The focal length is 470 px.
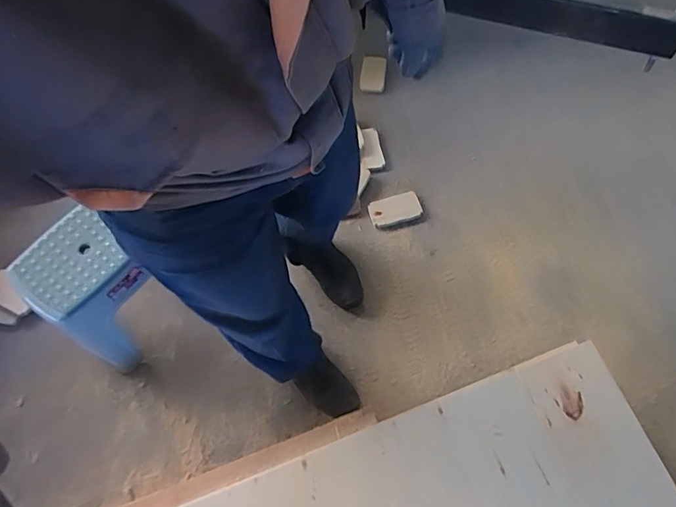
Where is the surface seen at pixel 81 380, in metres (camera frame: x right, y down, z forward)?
(-0.644, 0.323, 1.290)

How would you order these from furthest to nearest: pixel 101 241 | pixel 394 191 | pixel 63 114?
pixel 394 191 > pixel 101 241 > pixel 63 114

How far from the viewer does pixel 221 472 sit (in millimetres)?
1110

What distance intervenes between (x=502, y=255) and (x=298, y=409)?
0.692m

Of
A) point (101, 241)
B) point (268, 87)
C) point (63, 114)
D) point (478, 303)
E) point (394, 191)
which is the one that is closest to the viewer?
point (63, 114)

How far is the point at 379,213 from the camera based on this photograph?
1.386m

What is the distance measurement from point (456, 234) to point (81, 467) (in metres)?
1.108

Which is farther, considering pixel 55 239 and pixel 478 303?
pixel 478 303

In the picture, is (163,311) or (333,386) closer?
(333,386)

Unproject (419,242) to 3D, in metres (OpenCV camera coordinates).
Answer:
(0.239, -0.032, 1.351)

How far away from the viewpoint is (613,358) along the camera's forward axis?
1.148 m

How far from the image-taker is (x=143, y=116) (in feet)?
0.826

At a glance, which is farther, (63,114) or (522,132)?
(522,132)

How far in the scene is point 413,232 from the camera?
136.1 cm

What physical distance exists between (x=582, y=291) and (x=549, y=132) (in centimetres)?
54.6

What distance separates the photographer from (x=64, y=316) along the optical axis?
3.444 ft

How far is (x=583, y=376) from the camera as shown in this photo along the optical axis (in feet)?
3.270

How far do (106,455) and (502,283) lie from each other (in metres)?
1.087

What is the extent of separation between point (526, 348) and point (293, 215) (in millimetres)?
699

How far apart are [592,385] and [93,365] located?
1.224 m

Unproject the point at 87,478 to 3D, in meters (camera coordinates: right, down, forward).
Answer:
(-0.575, 0.523, 1.183)

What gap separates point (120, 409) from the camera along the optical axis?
4.107ft

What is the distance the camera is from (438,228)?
4.469 ft
